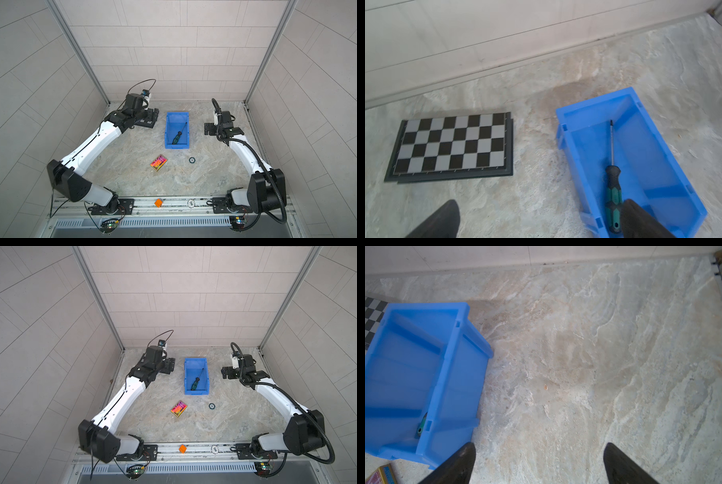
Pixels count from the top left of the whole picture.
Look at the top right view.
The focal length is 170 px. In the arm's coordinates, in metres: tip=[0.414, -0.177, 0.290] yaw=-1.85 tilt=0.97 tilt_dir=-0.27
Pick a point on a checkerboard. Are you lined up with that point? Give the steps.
Checkerboard: pixel (453, 144)
Where the gripper would land if lowered straight down: (544, 206)
Offset right in the image ≈ -0.186 m
Offset up in the image ≈ 0.108 m
Image right, in the arm's axes = (cos(yaw), sin(yaw)) = (cos(-1.85), sin(-1.85)) = (-0.276, -0.961)
Image up, in the arm's axes = (-sin(yaw), cos(yaw)) = (0.961, -0.276)
Move = offset right × image right + offset up × image up = -0.186 × (-0.276, -0.961) + 0.108 × (0.961, -0.276) = (0.155, 0.149) m
New position = tip + move = (0.414, -0.177) + (0.155, 0.149) = (0.569, -0.028) m
Length of the move = √(0.155² + 0.149²) = 0.215 m
Lined up (within 0.02 m)? 0.215 ≥ 0.02, so no
